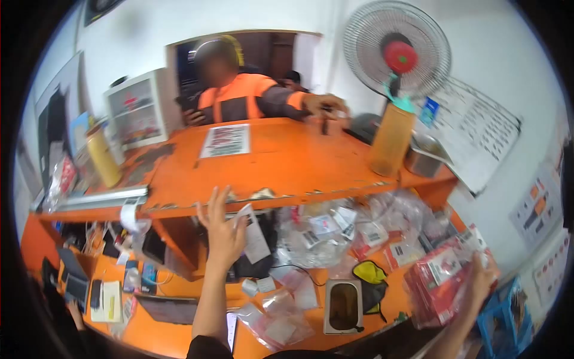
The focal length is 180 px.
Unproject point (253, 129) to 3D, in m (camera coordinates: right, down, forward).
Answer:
(-0.151, -0.203, 0.618)

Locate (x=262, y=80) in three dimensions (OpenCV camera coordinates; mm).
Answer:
(-153, -481, 725)

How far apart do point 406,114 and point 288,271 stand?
61.8cm

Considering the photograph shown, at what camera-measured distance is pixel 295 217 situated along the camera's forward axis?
0.57 m

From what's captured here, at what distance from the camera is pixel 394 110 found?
36.2 centimetres

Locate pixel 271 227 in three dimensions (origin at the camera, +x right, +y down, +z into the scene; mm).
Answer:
(-93, 148, 659)

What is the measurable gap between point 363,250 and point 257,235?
45.0 centimetres

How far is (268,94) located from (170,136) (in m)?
0.44

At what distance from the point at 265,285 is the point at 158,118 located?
713 millimetres

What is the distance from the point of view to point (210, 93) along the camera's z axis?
0.77m

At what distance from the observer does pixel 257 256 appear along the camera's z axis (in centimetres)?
41.8

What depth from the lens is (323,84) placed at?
26.24 inches

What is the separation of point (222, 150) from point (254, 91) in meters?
0.41

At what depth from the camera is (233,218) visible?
12.70 inches

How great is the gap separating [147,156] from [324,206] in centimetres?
63.7

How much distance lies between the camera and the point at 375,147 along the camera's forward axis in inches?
18.10

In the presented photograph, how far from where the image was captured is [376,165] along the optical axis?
0.48 meters

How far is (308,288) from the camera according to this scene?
1.910 feet
